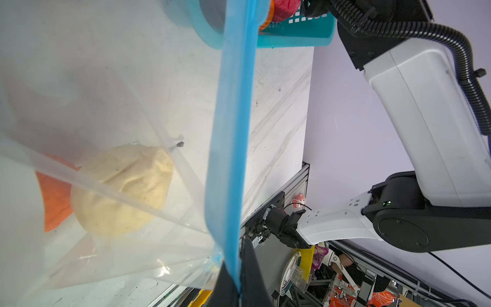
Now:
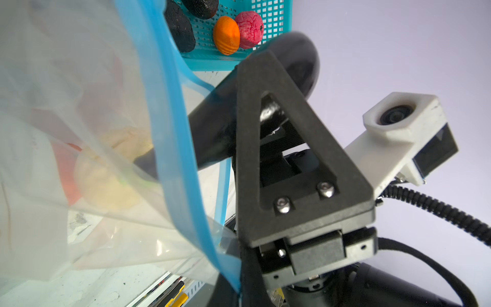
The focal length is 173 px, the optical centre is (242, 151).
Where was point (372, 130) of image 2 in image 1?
moved
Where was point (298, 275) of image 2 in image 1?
moved
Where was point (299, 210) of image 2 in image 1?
moved
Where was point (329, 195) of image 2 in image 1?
moved
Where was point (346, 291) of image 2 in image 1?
moved
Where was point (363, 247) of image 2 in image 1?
moved
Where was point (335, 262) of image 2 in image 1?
moved
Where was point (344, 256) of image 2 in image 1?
moved
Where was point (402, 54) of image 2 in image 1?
out of view
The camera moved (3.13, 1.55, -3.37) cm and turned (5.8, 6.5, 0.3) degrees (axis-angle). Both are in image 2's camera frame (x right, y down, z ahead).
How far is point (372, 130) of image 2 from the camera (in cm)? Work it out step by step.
Same point in image 1: it moved, so can't triangulate
Estimated depth ≈ 12.2 cm
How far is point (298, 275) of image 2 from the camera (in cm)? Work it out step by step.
Same point in image 1: it moved, so can't triangulate
Estimated depth ≈ 8.9 cm
